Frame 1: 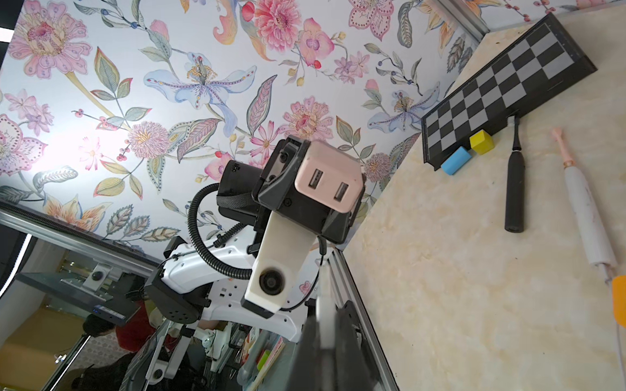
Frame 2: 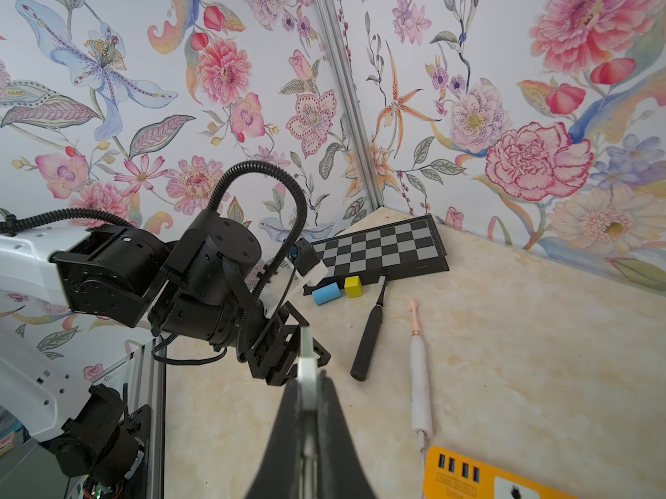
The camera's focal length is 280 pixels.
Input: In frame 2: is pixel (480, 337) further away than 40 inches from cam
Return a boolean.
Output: false
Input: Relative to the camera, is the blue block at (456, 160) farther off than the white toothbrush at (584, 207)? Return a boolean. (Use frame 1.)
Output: true
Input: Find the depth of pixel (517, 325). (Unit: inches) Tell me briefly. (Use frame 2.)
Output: I'd estimate 17.5 inches.
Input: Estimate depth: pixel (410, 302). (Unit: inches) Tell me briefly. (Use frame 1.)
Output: Close to 21.4 inches.
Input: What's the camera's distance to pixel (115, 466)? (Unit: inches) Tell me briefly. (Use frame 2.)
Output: The depth is 15.9 inches.
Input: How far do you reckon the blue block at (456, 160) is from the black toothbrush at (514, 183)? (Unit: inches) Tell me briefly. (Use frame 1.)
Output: roughly 5.5 inches
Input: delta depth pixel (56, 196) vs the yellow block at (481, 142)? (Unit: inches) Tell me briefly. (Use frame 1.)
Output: I'd say 8.8 inches.
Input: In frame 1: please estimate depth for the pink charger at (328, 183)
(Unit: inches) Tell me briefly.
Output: That's 6.4 inches.
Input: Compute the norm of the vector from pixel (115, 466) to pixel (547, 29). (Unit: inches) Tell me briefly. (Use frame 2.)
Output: approx 33.3 inches
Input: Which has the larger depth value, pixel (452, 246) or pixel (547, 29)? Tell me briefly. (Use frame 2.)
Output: Pixel (452, 246) is further away.
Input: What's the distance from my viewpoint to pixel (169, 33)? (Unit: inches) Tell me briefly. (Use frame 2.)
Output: Approximately 21.6 inches.
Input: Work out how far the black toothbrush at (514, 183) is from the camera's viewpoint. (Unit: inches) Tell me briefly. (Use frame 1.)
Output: I'd estimate 16.8 inches.
